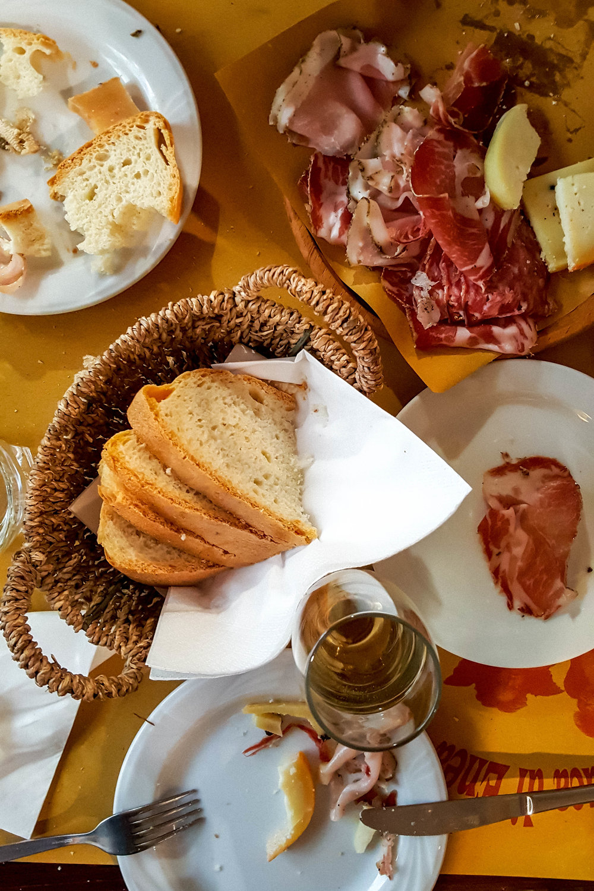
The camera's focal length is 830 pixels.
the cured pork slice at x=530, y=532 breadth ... 7.3 centimetres.
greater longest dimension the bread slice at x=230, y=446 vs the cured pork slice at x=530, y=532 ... The bread slice.
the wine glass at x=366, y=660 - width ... 8.7 centimetres.
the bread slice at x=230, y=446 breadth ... 8.7 centimetres.
